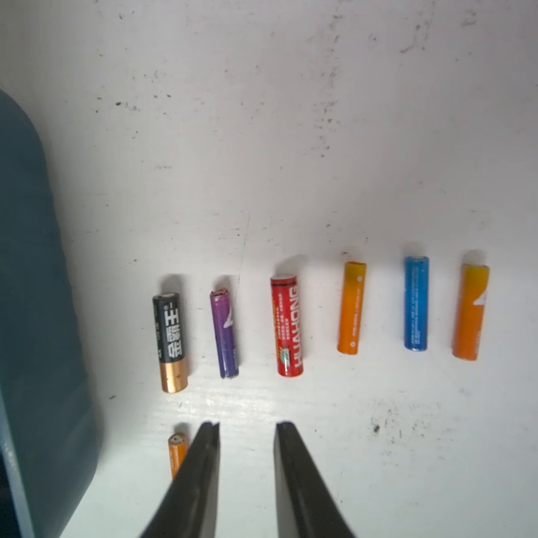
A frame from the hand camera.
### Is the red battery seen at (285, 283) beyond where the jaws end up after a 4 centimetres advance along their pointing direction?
yep

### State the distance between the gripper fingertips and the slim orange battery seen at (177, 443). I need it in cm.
9 centimetres

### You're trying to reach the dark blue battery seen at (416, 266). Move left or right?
right

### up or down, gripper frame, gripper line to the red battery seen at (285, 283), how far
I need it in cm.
up: 2 centimetres

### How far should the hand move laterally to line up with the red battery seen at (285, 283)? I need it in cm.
right: 2 centimetres

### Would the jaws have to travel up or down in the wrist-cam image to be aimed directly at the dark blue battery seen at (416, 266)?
up

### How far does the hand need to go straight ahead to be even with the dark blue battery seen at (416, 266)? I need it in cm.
6 centimetres

